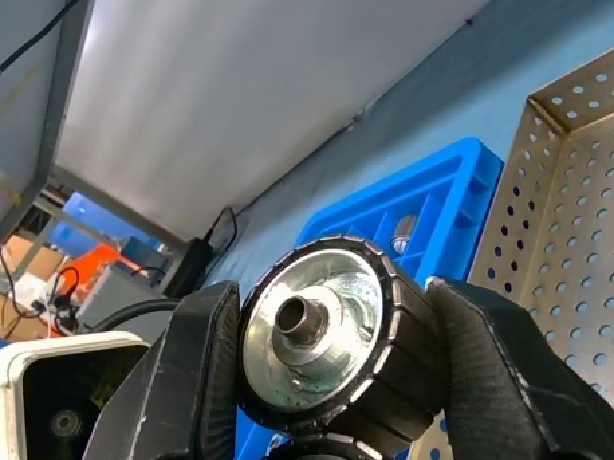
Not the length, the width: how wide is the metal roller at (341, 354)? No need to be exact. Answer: 4cm
